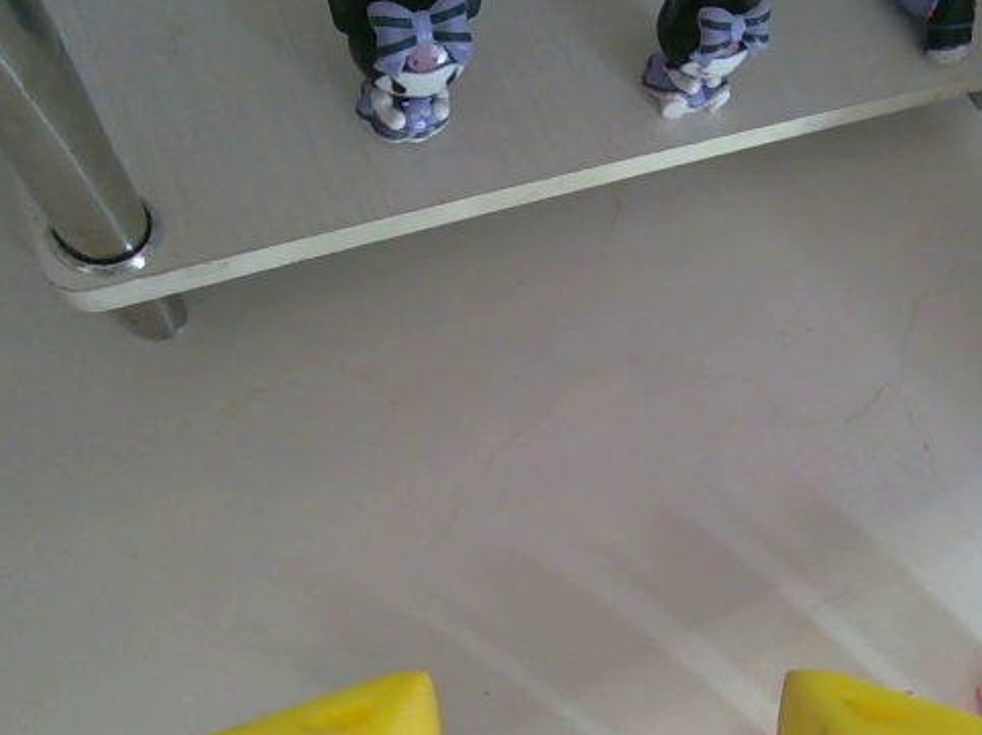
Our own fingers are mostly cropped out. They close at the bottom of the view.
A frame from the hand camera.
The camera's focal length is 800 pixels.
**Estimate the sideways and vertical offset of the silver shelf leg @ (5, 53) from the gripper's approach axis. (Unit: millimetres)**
Shift 126 mm to the left and 68 mm up.

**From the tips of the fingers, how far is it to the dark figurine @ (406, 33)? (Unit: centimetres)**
roughly 21.2 cm

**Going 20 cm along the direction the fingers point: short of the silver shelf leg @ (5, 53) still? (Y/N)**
N.

